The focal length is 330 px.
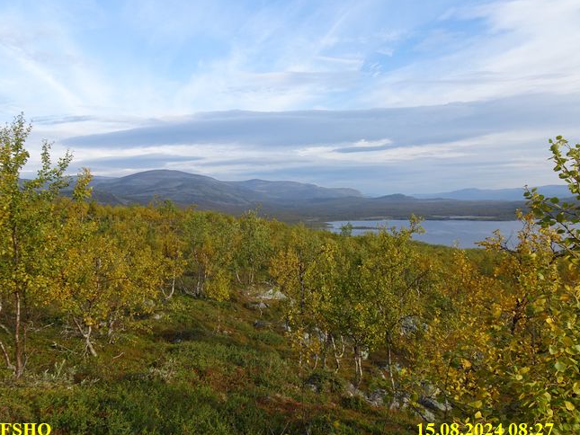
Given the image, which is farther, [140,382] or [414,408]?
[140,382]

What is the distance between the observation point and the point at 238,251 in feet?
221

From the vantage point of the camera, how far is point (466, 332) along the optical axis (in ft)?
46.9

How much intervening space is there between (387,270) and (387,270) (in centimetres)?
7

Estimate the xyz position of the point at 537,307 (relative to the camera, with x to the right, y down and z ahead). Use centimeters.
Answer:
(384, 141, 506)

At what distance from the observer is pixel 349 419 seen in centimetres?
1968

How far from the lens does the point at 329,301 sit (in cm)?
2654

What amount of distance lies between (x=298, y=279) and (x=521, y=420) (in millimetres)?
27978

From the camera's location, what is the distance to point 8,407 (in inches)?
511

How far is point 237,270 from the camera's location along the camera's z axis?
67.2 m

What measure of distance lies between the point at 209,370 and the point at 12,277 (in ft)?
46.8

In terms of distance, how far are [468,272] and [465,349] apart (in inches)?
909

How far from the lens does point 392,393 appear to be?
7.12m

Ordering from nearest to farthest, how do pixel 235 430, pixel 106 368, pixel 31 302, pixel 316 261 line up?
pixel 235 430 → pixel 31 302 → pixel 106 368 → pixel 316 261

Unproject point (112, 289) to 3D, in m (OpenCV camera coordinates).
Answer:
(-12.89, 5.29, 23.79)

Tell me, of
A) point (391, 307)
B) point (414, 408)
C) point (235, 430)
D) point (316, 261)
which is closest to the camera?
point (414, 408)

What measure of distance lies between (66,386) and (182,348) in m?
12.0

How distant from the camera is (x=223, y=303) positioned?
52943mm

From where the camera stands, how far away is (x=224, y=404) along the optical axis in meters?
18.2

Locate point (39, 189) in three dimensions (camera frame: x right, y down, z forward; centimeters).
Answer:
(-1241, -139, 1618)

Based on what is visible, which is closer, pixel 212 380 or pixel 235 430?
pixel 235 430

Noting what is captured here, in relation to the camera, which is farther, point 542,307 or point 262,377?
point 262,377

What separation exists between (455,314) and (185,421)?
90.2ft
